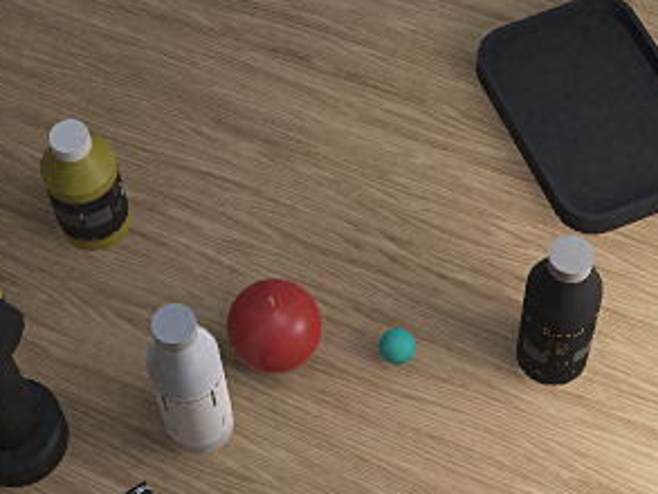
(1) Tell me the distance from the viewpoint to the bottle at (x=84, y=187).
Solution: about 3.9 feet
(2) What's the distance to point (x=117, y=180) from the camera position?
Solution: about 4.0 feet
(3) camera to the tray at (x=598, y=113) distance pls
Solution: about 4.2 feet
